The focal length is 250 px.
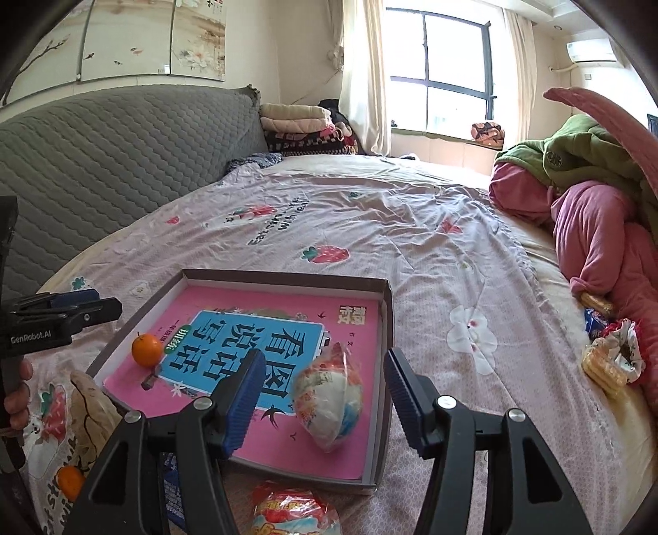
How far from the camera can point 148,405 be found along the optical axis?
0.181 metres

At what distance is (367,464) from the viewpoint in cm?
13.7

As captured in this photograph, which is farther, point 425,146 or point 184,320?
point 425,146

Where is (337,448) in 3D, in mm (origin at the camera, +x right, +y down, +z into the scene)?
(8, 117, 158)

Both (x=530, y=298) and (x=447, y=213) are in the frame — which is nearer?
(x=530, y=298)

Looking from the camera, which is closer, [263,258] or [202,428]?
[202,428]

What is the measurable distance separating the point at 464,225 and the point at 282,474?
555 mm

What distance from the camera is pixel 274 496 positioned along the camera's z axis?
10.4cm

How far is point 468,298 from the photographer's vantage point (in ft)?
0.989

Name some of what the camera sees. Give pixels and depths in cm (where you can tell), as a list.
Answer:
- wrapped toy egg [329, 401]: 14.3 cm
- shallow box [384, 329]
- beige cloth [92, 401]
- pink book [353, 329]: 26.4 cm
- orange [147, 349]: 21.3 cm

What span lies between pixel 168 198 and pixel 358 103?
205.7cm

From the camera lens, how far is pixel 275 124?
5.038 ft

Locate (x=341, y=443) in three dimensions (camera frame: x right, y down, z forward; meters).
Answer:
(0.011, 0.114, 0.161)

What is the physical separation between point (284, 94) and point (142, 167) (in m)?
2.172

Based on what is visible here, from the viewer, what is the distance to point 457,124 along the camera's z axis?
2.447 metres

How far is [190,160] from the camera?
0.929m

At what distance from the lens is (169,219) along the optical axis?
585 millimetres

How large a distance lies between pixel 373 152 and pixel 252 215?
2.069 metres
